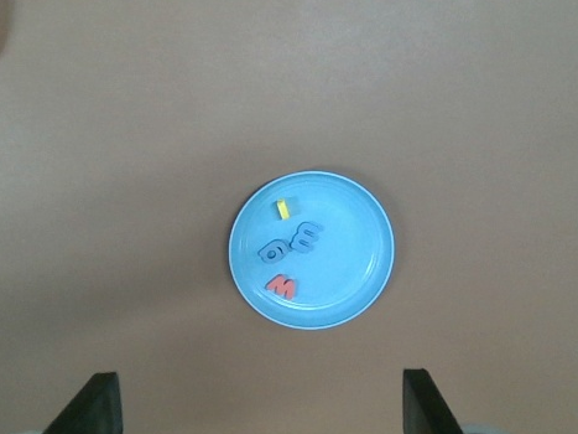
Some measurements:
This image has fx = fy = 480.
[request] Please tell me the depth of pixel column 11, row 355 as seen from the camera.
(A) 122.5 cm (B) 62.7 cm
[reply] B
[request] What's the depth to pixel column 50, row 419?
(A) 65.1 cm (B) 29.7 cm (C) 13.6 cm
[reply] A
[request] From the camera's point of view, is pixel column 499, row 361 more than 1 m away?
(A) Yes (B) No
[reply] B
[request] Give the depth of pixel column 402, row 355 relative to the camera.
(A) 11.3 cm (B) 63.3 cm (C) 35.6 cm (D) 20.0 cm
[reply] B
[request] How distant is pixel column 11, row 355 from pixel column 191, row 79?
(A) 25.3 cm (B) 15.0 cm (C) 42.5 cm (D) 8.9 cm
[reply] C
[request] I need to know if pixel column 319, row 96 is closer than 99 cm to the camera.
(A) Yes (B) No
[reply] A
